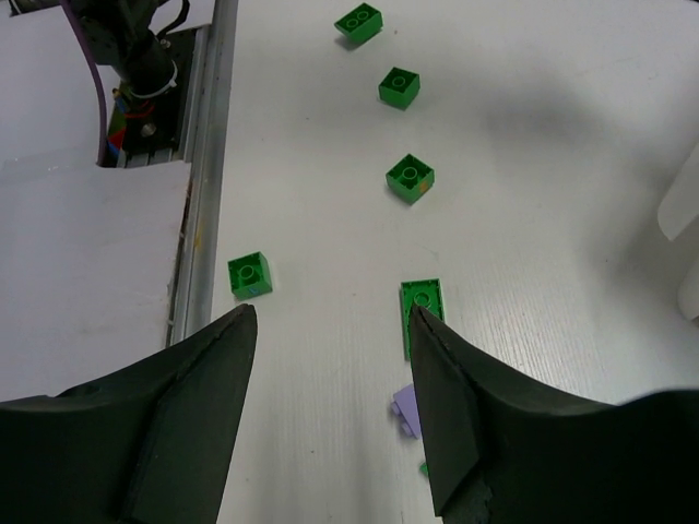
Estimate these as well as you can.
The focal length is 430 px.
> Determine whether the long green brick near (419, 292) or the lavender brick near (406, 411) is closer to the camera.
The lavender brick.
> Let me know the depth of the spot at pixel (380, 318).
About 14.1 inches.
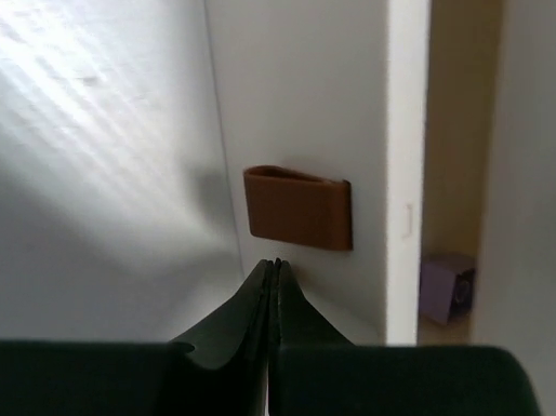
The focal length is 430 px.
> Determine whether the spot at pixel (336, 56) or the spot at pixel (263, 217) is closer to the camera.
The spot at pixel (336, 56).
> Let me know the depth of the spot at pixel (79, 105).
About 4.9 inches.
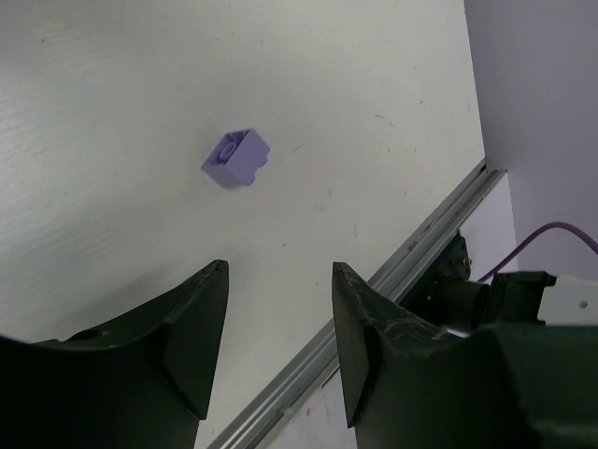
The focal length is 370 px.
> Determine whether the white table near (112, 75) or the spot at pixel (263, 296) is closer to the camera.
The white table near (112, 75).
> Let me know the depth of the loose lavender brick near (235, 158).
About 8.7 inches.
